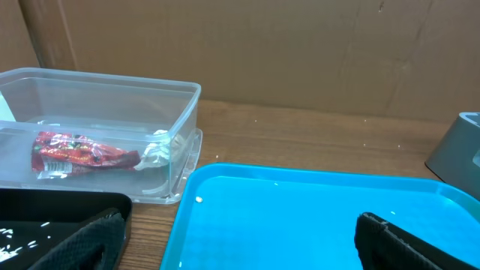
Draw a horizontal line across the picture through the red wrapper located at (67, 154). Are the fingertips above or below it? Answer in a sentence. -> The fingertips appear below the red wrapper located at (67, 154) in the picture.
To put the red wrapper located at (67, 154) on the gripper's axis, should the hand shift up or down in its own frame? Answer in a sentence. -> Move down.
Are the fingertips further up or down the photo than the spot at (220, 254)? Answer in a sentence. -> In the photo, the fingertips appear further up.
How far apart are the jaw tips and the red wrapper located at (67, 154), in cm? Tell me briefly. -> Around 32 centimetres, I'd say.
